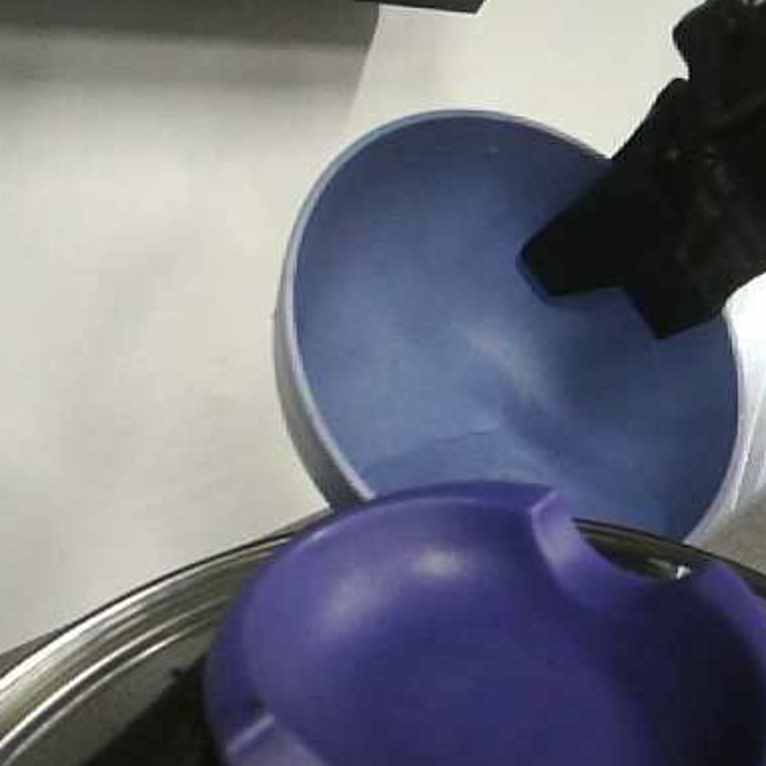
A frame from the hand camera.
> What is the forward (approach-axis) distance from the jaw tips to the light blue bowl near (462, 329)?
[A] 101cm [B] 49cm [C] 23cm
[C]
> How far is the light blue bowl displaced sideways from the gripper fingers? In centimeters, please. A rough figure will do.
Left: 1cm.
